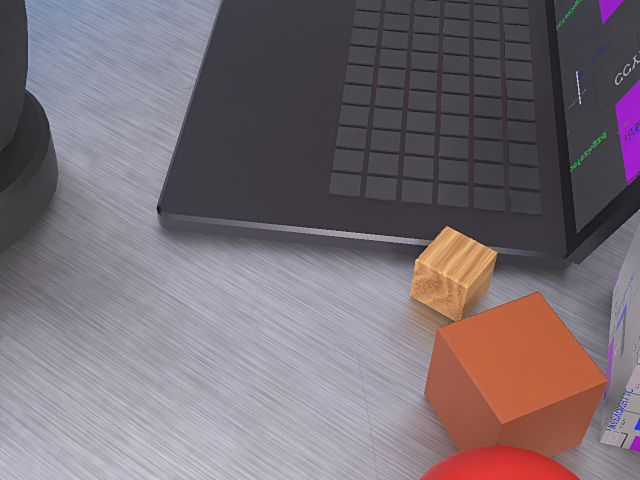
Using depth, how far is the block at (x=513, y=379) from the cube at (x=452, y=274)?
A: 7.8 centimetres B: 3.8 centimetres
A
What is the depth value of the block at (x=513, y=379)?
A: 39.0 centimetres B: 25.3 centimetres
A
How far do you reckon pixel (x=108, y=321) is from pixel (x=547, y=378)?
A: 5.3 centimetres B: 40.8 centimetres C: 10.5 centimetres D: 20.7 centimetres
D
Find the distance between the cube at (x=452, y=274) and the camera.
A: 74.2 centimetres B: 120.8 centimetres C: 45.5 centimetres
C
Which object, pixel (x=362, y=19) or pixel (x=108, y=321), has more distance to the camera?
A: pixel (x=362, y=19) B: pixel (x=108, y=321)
A
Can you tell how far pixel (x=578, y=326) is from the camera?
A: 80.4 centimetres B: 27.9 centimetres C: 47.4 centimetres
C
